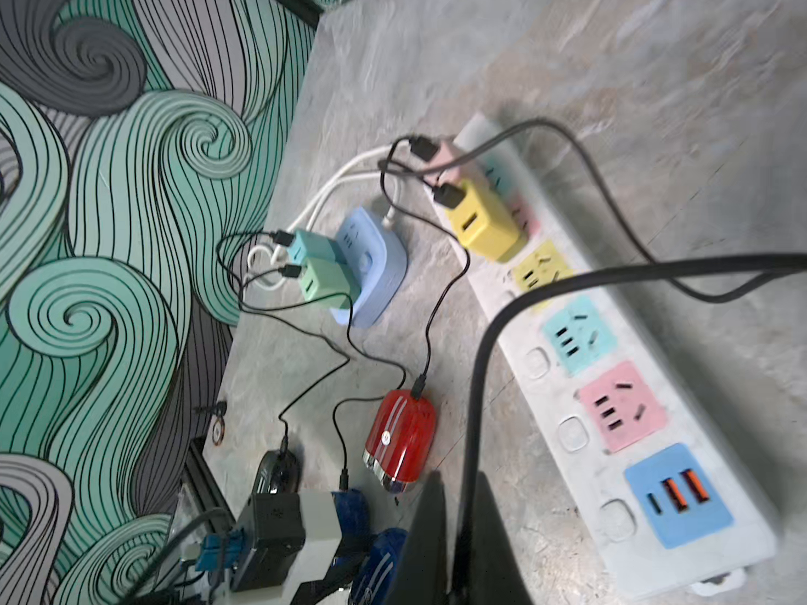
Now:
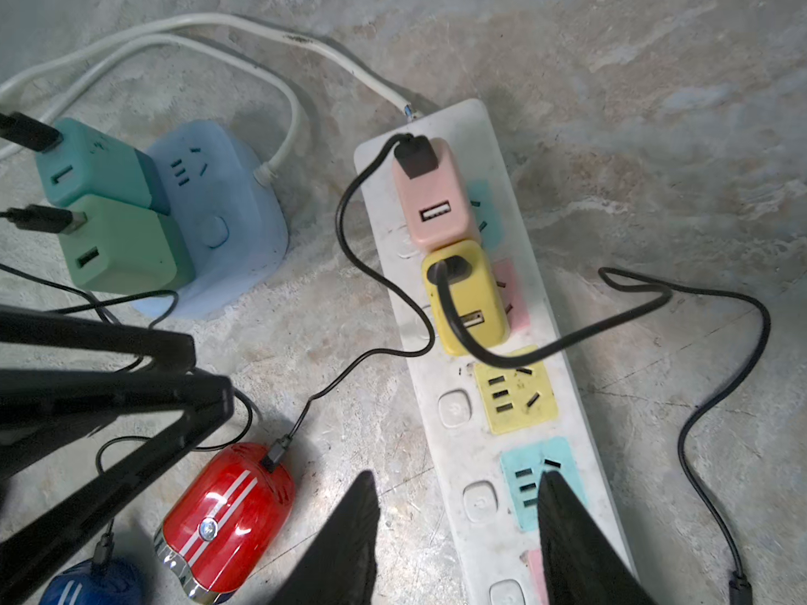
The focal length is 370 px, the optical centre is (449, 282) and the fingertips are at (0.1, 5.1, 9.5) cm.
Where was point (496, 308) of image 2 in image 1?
[486, 209]
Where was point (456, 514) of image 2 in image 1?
[522, 378]
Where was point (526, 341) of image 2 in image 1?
[541, 239]
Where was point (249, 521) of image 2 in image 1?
[409, 432]
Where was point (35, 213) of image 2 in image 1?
[287, 267]
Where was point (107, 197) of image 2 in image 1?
[314, 257]
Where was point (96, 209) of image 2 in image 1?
[309, 261]
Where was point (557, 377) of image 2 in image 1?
[567, 253]
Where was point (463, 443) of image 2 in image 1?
[516, 327]
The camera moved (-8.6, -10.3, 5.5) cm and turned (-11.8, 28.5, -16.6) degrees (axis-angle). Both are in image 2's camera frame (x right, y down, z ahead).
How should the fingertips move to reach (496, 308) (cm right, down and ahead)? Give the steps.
Same point in image 1: (486, 209)
Lens distortion: small
Corrected for the turn = (486, 209) rotated by (11.8, -28.5, 16.6) degrees = (327, 104)
Parallax in y = 104 - 308 = -204 px
Pixels from centre = 104 - 282 = -178 px
Depth = (focal length · move down - pixels from centre · move ahead) / parallax = (370 · (-10.3) - (-178) · 5.5) / (-204) = (-3811 - (-979)) / (-204) = -2832 / (-204) = 13.9 cm
Right of the camera = (x - centre x) · depth / focal length = (496 - 449) · 13.9 / 370 = 1.8 cm
Down from the camera = (y - centre y) · depth / focal length = (308 - 282) · 13.9 / 370 = 1.0 cm
Offset = (right, down, depth) - fingertips = (1.8, 1.0, 13.9) - (0.1, 5.1, 9.5) = (1.7, -4.1, 4.4) cm
Between the fingers? no
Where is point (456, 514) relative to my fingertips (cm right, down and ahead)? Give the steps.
Same point in image 1: (522, 378)
Lens distortion: small
Corrected for the turn = (522, 378) rotated by (11.8, -28.5, 16.6) degrees = (316, 291)
Parallax in y = 291 - 514 = -223 px
Pixels from centre = 291 - 282 = 9 px
Depth = (focal length · move down - pixels from centre · move ahead) / parallax = (370 · (-10.3) - 9 · 5.5) / (-223) = (-3811 - 49.5) / (-223) = -3860.5 / (-223) = 17.3 cm
Right of the camera ≈ 0.3 cm
Down from the camera ≈ 10.1 cm
Offset = (right, down, depth) - fingertips = (0.3, 10.1, 17.3) - (0.1, 5.1, 9.5) = (0.2, 5.0, 7.8) cm
Between the fingers? no
